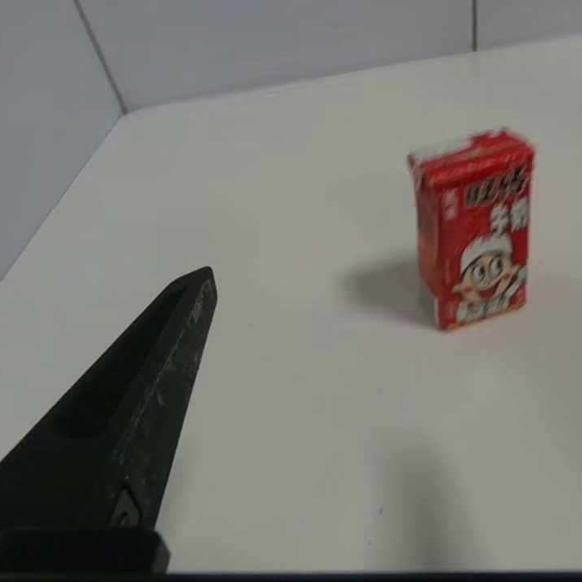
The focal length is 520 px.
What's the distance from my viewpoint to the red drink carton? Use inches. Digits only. 8.3
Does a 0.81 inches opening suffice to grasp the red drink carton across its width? No
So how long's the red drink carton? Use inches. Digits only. 3.4
